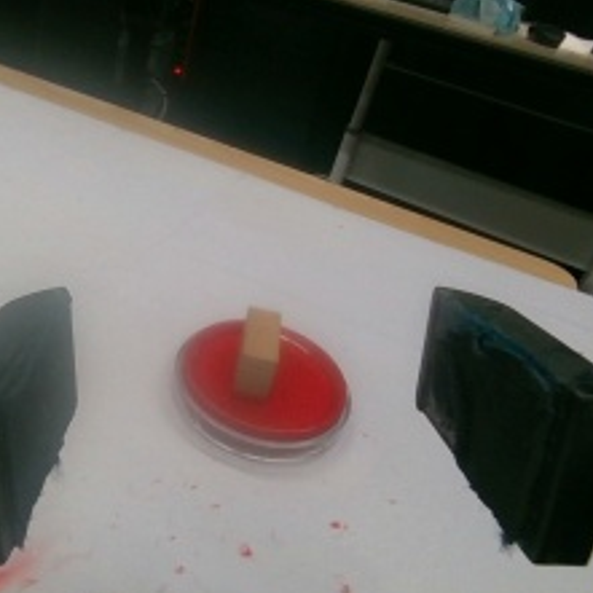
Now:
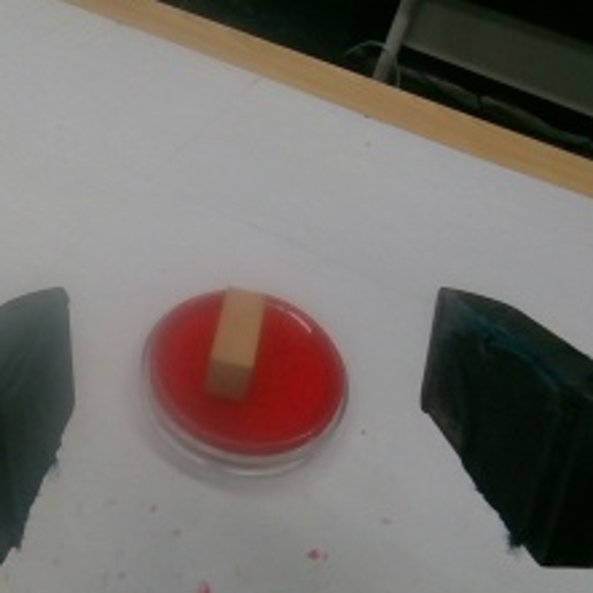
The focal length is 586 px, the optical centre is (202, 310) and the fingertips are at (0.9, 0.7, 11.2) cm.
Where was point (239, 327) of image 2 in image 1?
[263, 334]
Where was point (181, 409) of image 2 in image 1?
[214, 403]
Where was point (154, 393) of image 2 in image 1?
[188, 392]
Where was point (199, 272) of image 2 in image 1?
[213, 311]
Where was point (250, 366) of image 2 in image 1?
[276, 364]
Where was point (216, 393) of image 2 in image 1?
[243, 391]
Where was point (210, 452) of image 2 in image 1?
[241, 439]
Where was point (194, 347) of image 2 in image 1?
[221, 356]
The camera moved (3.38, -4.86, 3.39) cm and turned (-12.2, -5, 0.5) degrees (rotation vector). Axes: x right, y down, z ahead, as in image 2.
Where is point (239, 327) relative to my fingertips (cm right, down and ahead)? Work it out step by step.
In image 1: (263, 334)
Lens distortion: small
Corrected for the turn = (263, 334) rotated by (12.2, 5, -0.5) degrees = (316, 207)
Shift in y = 207 - 327 = -120 px
Pixels from centre = 207 - 310 = -103 px
Depth = (focal length * move down - pixels from centre * move ahead) / shift = (586 * (-4.86) - (-103) * 3.39) / (-120) = (-2847.96 - (-349.17)) / (-120) = -2498.79 / (-120) = 20.8 cm
Right of the camera = (x - centre x) * depth / focal length = (239 - 202) * 20.8 / 586 = 1.3 cm
Down from the camera = (y - centre y) * depth / focal length = (327 - 310) * 20.8 / 586 = 0.6 cm
Offset = (right, down, depth) - fingertips = (1.3, 0.6, 20.8) - (0.9, 0.7, 11.2) = (0.4, -0.1, 9.6) cm
If I closed now, would that point be between the fingertips? no
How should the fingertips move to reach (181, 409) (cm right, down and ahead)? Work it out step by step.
In image 1: (214, 403)
Lens distortion: small
Corrected for the turn = (214, 403) rotated by (12.2, 5, -0.5) degrees = (265, 277)
Shift in y = 277 - 409 = -132 px
Pixels from centre = 277 - 310 = -33 px
Depth = (focal length * move down - pixels from centre * move ahead) / shift = (586 * (-4.86) - (-33) * 3.39) / (-132) = (-2847.96 - (-111.87)) / (-132) = -2736.09 / (-132) = 20.7 cm
Right of the camera = (x - centre x) * depth / focal length = (181 - 202) * 20.7 / 586 = -0.7 cm
Down from the camera = (y - centre y) * depth / focal length = (409 - 310) * 20.7 / 586 = 3.5 cm
Offset = (right, down, depth) - fingertips = (-0.7, 3.5, 20.7) - (0.9, 0.7, 11.2) = (-1.6, 2.8, 9.5) cm
If I closed now, would that point be between the fingertips? no
